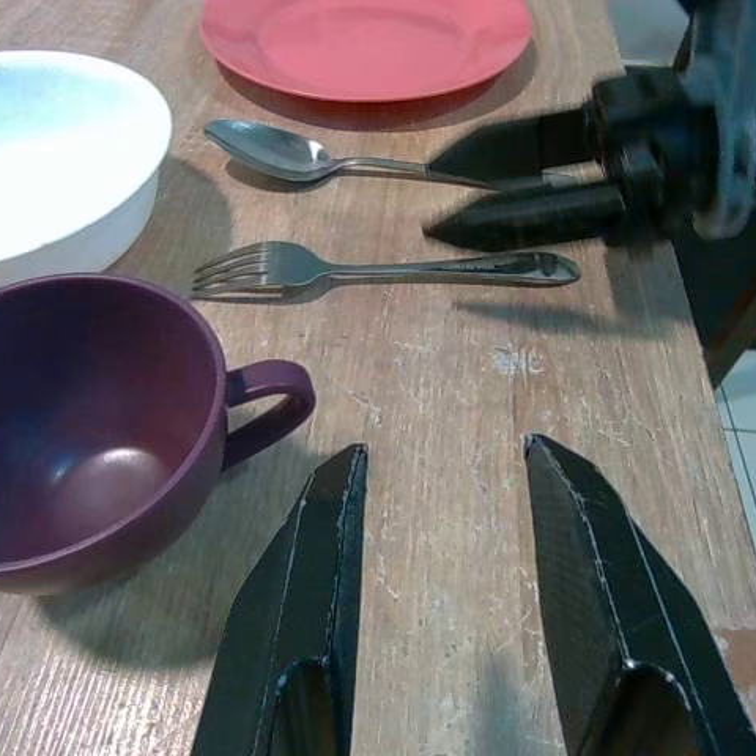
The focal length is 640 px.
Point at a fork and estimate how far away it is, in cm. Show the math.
Pixel: (281, 268)
Edge pixels: (195, 271), (573, 262)
Apparent size = √((573 − 195)² + (271 − 262)²) = 378 px
Real size ≈ 17.3 cm
Depth = focal length × real size ÷ apparent size = 640 × 17.3 ÷ 378 = 29.3 cm
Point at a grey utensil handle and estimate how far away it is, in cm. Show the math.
Pixel: (533, 268)
Edge pixels: (331, 268), (577, 268)
Apparent size = 577 − 331 = 246 px
Real size ≈ 11.3 cm
Depth = focal length × real size ÷ apparent size = 640 × 11.3 ÷ 246 = 29.4 cm
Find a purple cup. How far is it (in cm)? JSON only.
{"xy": [54, 440], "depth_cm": 21.5}
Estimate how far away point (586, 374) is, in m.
0.26
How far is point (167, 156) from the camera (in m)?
0.34
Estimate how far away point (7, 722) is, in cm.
17.9
